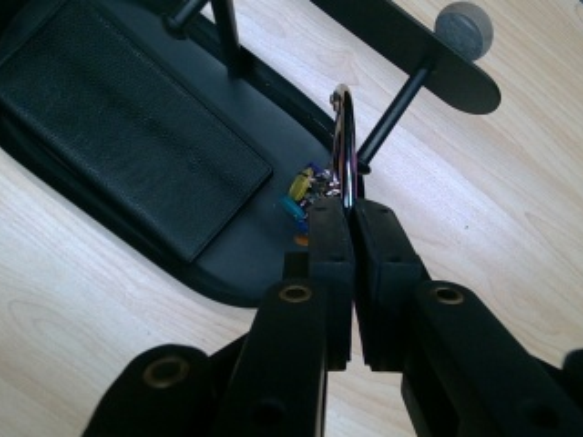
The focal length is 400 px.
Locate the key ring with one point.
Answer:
[343,146]

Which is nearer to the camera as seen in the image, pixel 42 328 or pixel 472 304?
pixel 472 304

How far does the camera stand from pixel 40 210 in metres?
0.299

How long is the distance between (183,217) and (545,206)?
0.942ft

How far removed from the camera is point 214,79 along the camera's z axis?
302 millimetres

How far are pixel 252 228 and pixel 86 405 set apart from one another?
17.7 centimetres

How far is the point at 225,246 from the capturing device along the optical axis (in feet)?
0.988

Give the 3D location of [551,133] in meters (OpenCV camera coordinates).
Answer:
(0.216, -0.070, 0.315)

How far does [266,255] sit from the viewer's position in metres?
0.302

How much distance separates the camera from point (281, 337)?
0.062m

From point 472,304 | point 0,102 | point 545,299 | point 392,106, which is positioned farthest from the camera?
point 545,299

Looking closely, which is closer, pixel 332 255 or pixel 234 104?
pixel 332 255

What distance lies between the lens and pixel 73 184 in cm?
29.5

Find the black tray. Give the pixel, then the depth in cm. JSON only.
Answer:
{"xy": [230, 263], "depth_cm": 30.1}

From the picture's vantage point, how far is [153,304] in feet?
0.986

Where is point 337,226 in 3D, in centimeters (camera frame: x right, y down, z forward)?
(1.1, 0.2, 9.5)

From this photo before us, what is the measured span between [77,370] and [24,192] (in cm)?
13.6

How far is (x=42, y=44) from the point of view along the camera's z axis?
0.926 ft

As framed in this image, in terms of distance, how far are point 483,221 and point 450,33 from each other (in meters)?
0.154
